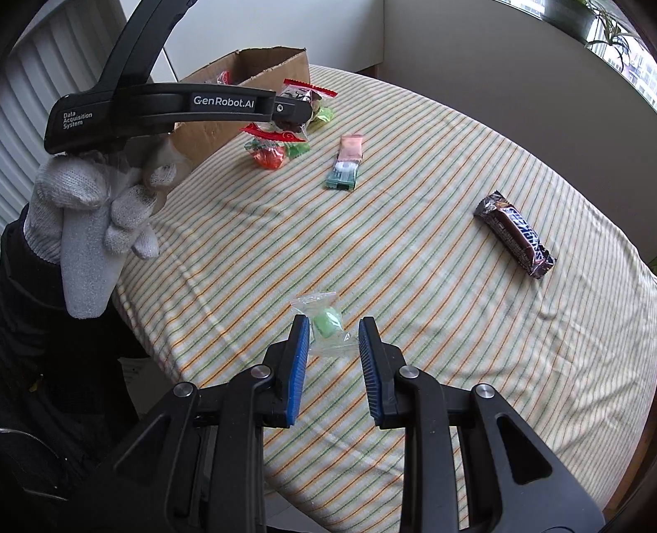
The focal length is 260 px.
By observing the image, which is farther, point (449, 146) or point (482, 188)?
point (449, 146)

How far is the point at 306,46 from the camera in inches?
16.42

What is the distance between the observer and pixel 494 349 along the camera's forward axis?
13.9 centimetres

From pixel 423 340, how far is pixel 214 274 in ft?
0.511

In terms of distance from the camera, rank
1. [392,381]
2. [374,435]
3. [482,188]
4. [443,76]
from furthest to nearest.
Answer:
1. [443,76]
2. [482,188]
3. [374,435]
4. [392,381]

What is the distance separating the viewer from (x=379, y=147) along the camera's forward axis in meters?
0.230

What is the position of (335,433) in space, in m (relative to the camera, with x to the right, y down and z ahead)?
(0.004, 0.100, 0.129)

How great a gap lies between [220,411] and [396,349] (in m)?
0.067

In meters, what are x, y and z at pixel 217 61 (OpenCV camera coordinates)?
(-0.183, -0.331, 0.285)

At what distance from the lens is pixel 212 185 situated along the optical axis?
0.736 ft

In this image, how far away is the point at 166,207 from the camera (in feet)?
0.722

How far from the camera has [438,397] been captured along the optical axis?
64 mm

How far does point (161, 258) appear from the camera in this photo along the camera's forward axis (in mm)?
192

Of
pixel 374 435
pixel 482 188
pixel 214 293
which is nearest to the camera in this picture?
pixel 374 435

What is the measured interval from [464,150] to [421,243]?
0.441 feet

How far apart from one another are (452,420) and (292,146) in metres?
0.254

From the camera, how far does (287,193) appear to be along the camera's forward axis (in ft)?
0.688

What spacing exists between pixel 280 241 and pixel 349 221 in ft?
0.180

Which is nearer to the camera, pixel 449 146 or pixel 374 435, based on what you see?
pixel 374 435

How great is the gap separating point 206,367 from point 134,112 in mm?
155

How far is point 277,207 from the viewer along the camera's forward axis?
0.203 meters

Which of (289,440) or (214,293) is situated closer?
(289,440)

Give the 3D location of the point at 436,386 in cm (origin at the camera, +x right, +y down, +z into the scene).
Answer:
(3.4, 3.9, 7.0)
